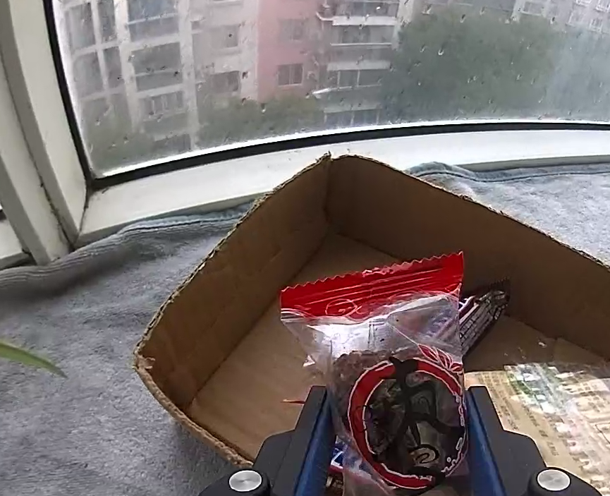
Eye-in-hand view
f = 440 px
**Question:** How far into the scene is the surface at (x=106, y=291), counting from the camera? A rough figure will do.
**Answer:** 26 cm

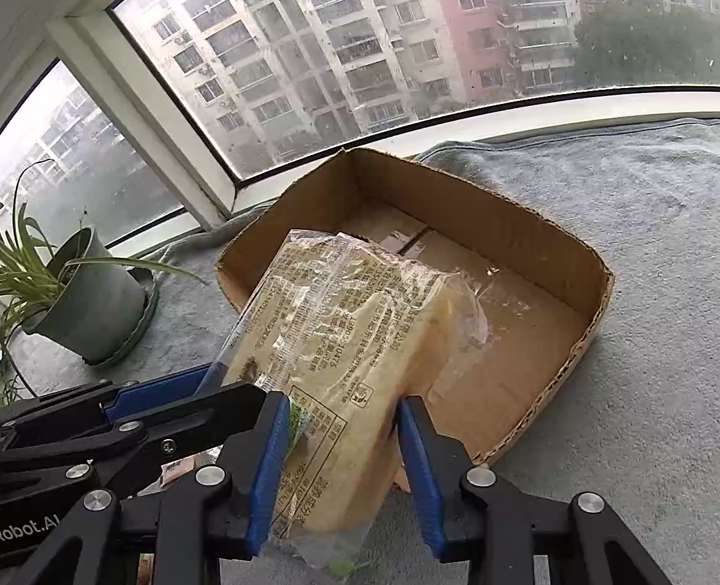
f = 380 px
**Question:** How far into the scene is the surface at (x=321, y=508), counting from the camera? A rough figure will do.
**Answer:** 11 cm

